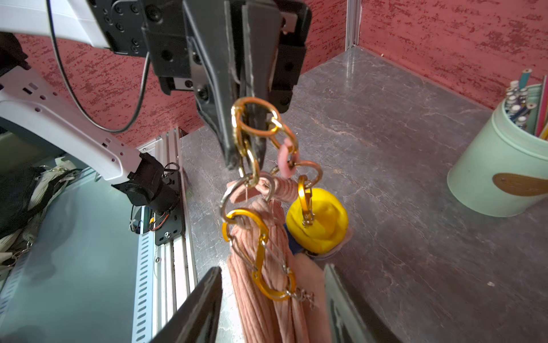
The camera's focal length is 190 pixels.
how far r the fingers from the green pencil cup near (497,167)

354 mm

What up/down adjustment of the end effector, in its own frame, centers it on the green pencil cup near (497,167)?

28 mm down

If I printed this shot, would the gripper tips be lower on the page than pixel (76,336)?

no

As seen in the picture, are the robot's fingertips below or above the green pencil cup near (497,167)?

below

